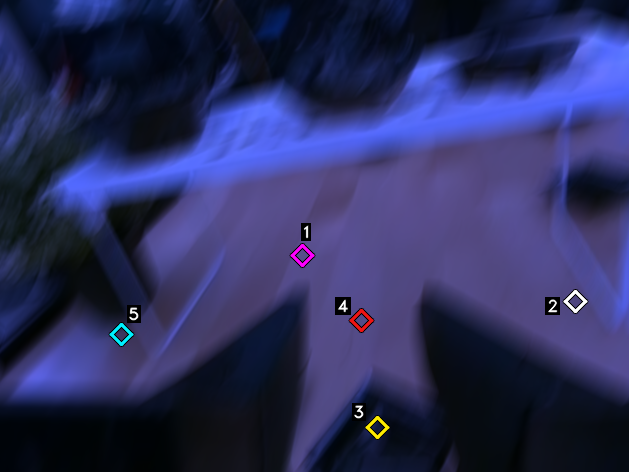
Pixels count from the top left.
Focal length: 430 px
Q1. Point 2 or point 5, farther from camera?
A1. point 5

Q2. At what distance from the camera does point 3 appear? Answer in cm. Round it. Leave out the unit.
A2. 23

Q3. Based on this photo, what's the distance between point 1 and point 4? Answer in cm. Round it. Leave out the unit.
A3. 12

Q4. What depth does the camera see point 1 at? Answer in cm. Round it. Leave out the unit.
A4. 42

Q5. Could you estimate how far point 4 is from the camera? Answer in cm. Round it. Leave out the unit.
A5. 32

